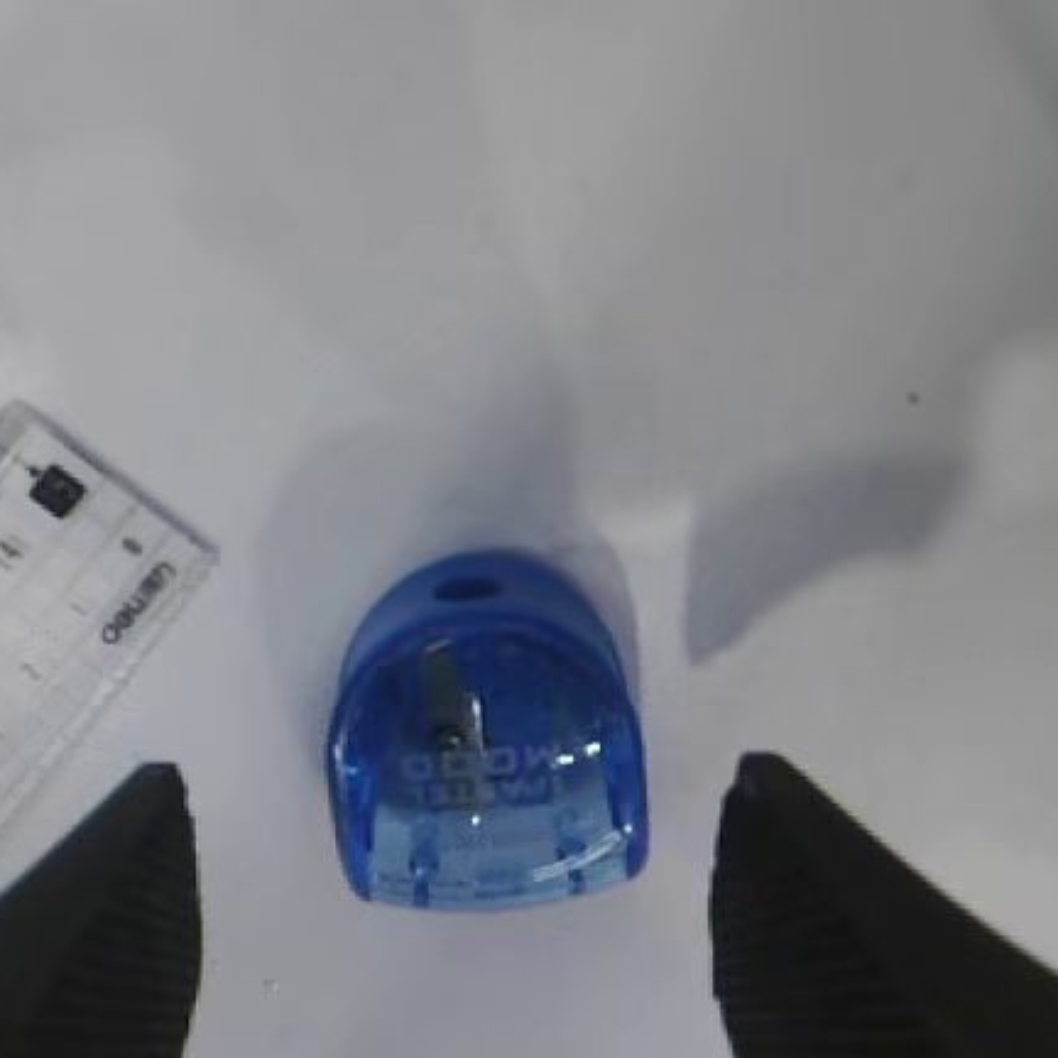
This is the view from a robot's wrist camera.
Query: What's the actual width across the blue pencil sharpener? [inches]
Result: About 1.4 inches.
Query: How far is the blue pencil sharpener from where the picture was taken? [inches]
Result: I'd say 5.3 inches.
